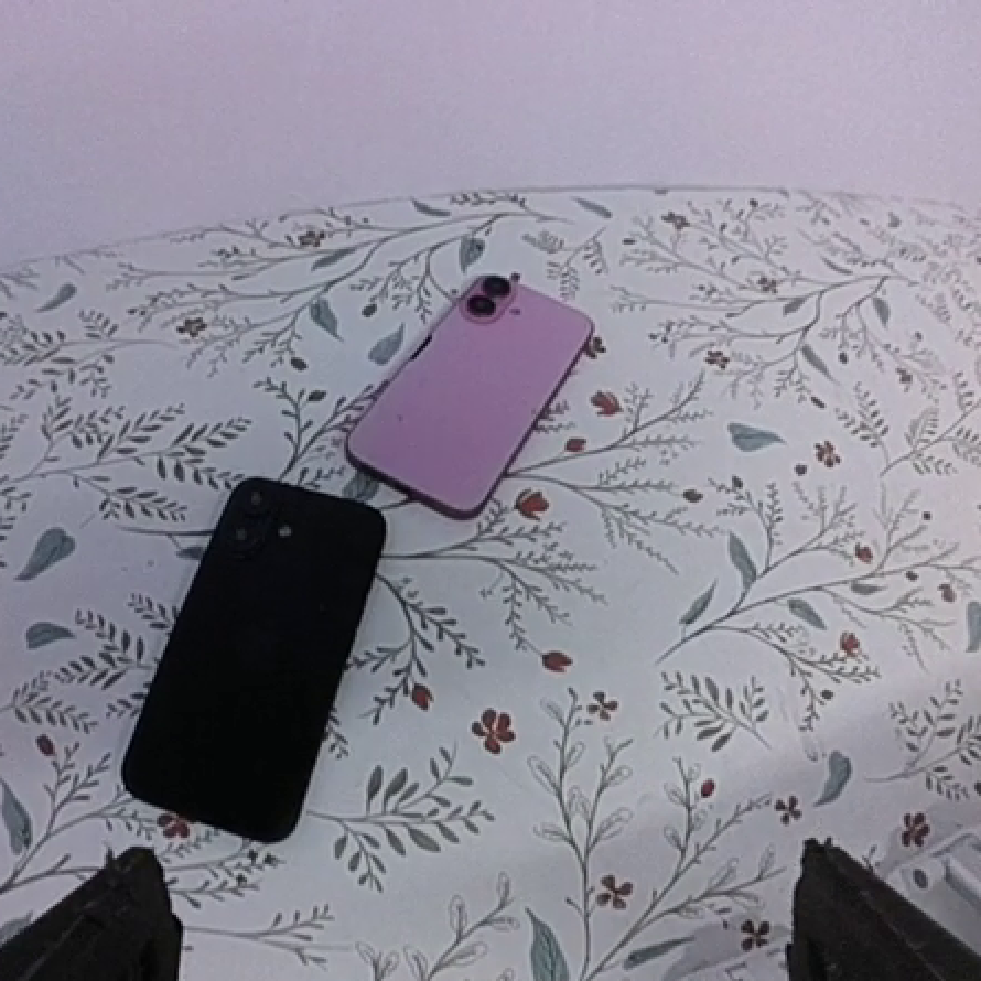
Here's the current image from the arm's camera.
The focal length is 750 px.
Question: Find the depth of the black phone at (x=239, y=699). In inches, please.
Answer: From the lens, the black phone at (x=239, y=699) is about 10.7 inches away.

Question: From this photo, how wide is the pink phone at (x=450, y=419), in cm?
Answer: To fit around the pink phone at (x=450, y=419), the fingers should spread 6.8 centimeters.

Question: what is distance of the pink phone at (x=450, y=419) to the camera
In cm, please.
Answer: The depth of the pink phone at (x=450, y=419) is 34.9 centimeters.

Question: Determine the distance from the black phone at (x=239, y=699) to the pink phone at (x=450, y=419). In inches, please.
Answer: The vector from the black phone at (x=239, y=699) to the pink phone at (x=450, y=419) has a length of 6.3 inches.

